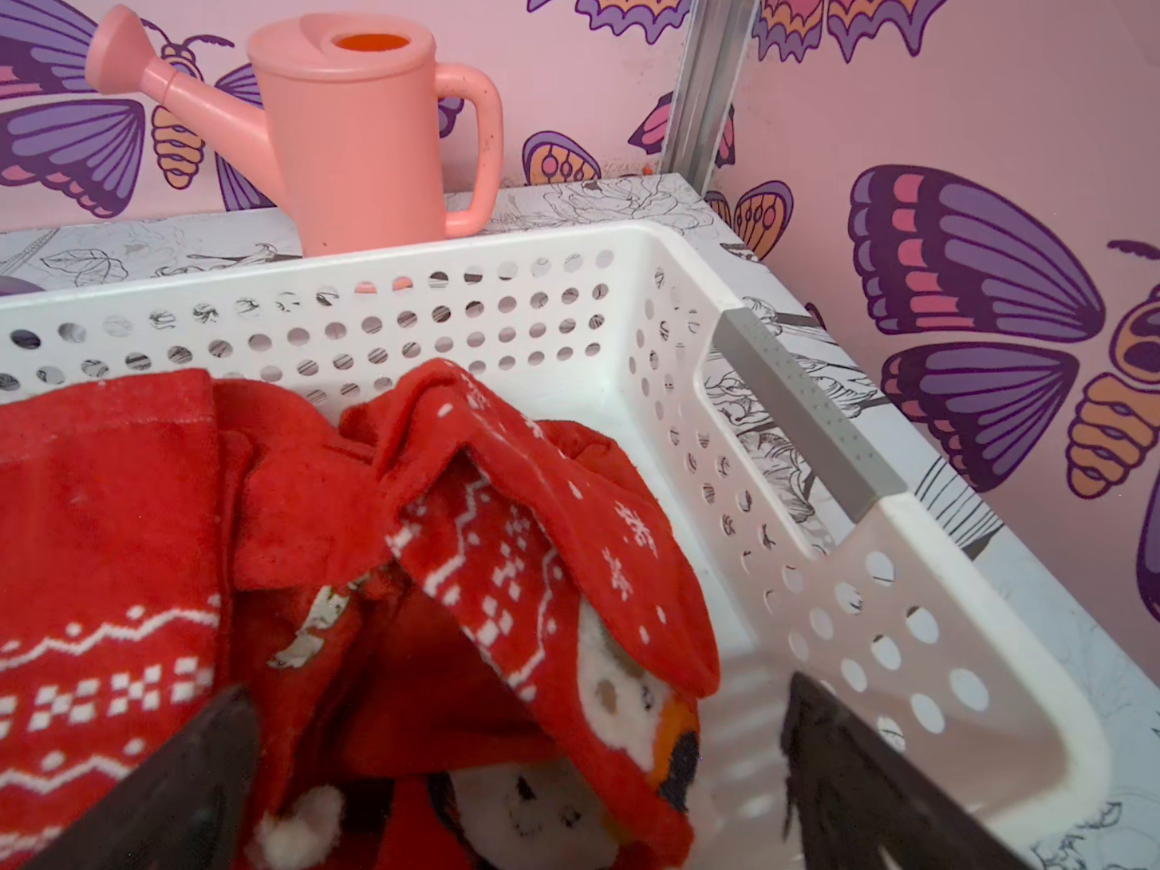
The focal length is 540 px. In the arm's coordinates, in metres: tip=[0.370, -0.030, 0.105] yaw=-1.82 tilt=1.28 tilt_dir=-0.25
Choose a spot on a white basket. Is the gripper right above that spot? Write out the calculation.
White basket: pixel (578, 316)
Going straight down, the gripper lands at: (517, 809)
Gap right in the picture ~ 0.025 m
Gap up in the picture ~ 0.180 m
Picture right, in the arm's axes = (cos(yaw), sin(yaw)) = (cos(-1.82), sin(-1.82)) = (-0.247, -0.969)
Picture up, in the arm's axes = (-sin(yaw), cos(yaw)) = (0.969, -0.247)
Move = gap right * picture right + gap up * picture up = 0.025 * (-0.247, -0.969) + 0.180 * (0.969, -0.247) = (0.168, -0.069) m
New position = tip + move = (0.370, -0.030) + (0.168, -0.069) = (0.538, -0.099) m
Length of the move = sqrt(0.168**2 + (-0.069)**2) = 0.182 m
Lined up (within 0.02 m)? 0.182 >= 0.02, so no
